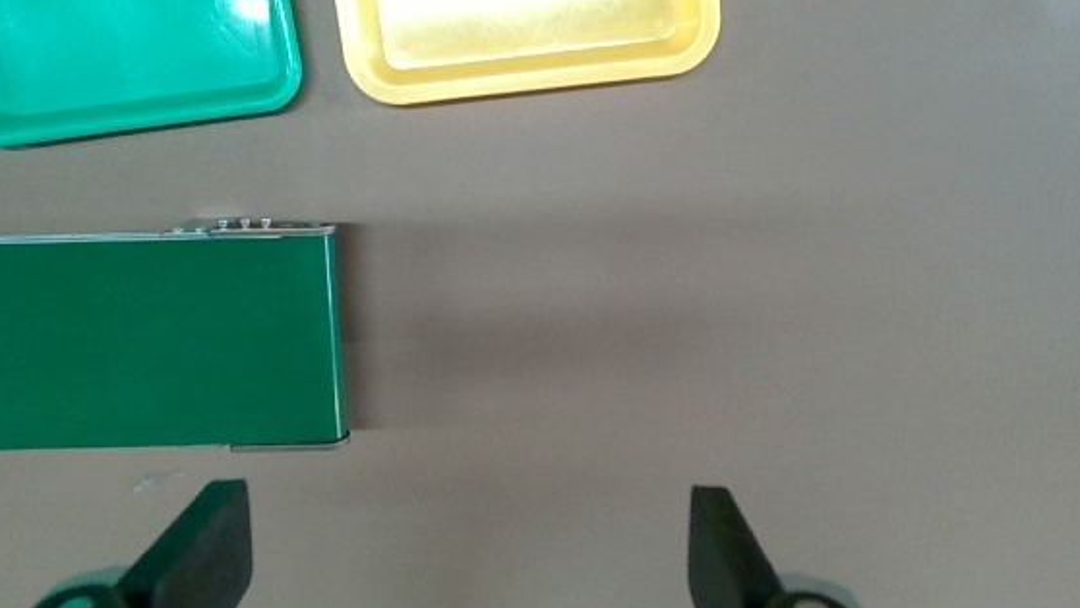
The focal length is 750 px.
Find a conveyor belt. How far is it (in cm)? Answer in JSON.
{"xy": [115, 341], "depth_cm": 51.0}
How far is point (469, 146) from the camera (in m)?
0.559
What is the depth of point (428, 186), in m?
0.564
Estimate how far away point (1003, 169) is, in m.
0.574
